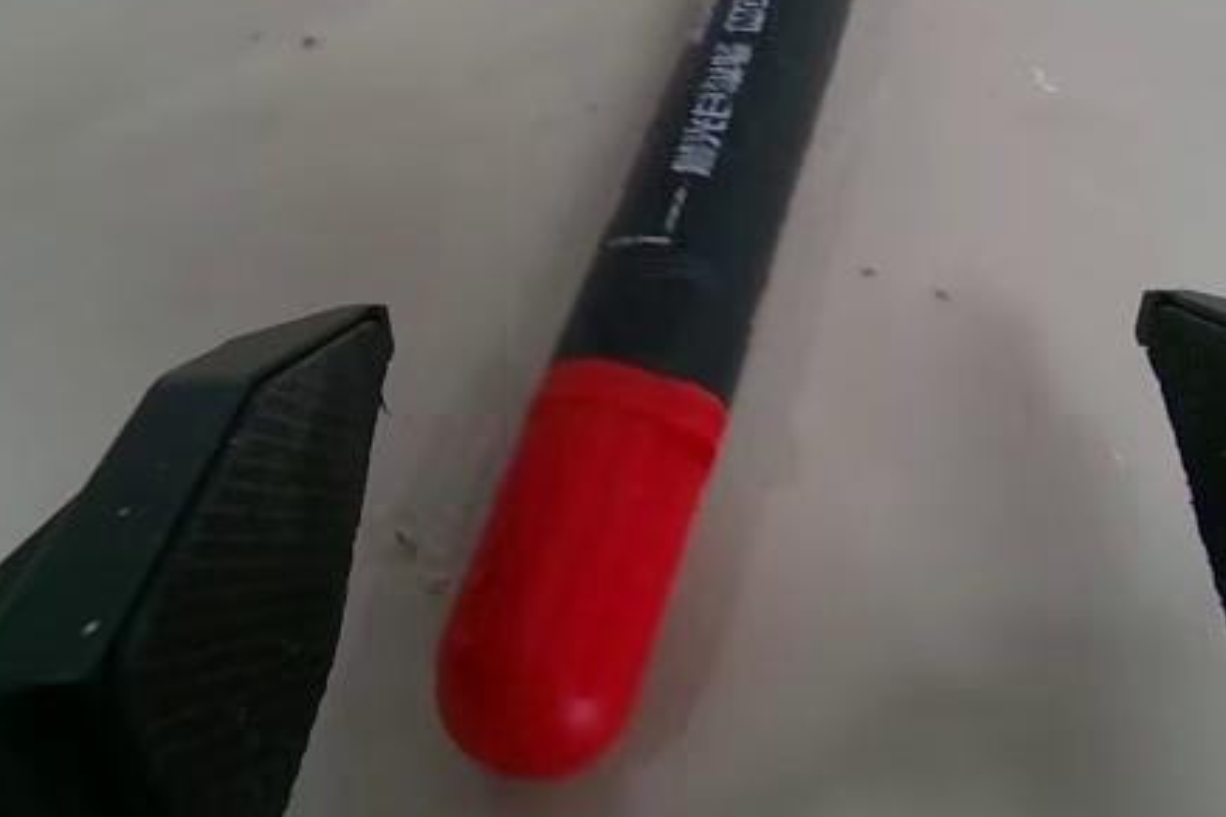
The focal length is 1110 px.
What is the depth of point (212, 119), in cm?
13.6
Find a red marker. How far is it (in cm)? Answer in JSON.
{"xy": [565, 590], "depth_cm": 9.1}
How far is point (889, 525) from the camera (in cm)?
10.9
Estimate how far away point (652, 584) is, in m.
0.095
